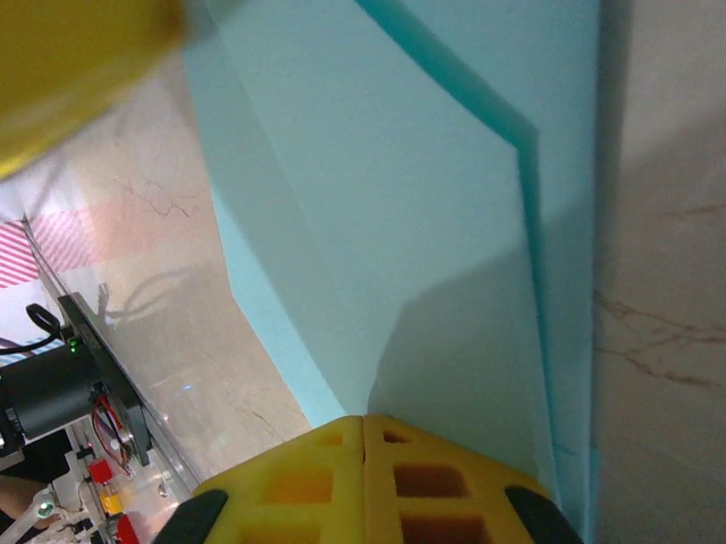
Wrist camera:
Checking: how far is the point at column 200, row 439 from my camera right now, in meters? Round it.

0.21

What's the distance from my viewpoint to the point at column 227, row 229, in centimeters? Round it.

12

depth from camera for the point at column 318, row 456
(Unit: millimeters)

73

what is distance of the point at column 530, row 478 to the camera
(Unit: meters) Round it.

0.06

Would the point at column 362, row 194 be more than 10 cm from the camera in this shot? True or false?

false

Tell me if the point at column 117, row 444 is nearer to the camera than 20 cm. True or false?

false

